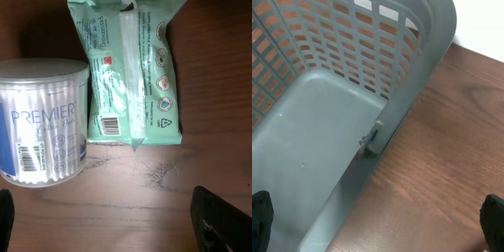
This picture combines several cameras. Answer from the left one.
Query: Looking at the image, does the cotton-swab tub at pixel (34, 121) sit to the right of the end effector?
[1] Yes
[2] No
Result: 2
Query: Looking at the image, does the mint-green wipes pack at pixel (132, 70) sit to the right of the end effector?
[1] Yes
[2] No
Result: 1
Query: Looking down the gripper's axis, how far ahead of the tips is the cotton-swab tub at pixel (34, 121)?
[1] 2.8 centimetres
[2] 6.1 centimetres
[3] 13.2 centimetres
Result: 2
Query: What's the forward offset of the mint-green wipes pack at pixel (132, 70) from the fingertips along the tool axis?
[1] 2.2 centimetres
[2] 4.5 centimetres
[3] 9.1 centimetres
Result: 3
